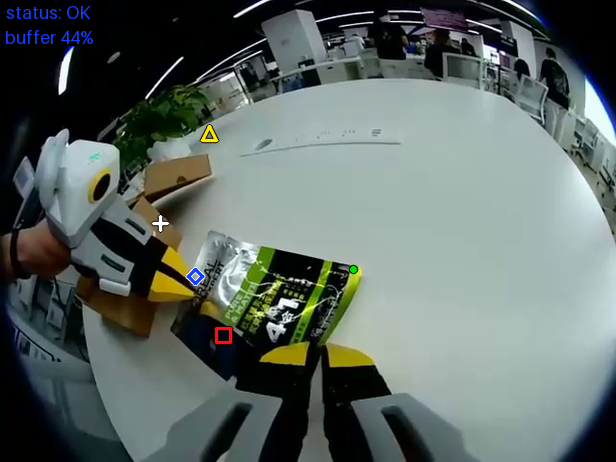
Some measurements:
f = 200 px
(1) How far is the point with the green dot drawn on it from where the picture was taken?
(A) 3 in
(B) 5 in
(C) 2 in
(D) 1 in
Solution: B
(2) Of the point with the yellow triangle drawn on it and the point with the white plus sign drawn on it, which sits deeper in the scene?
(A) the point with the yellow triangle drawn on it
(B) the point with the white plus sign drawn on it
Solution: A
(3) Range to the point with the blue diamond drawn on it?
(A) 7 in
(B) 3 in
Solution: A
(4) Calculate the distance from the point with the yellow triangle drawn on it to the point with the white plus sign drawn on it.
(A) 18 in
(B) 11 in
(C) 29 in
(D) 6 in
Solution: C
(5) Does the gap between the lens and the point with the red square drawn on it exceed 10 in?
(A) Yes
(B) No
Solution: B
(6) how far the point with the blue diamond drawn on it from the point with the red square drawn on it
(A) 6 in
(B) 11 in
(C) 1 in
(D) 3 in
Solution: D
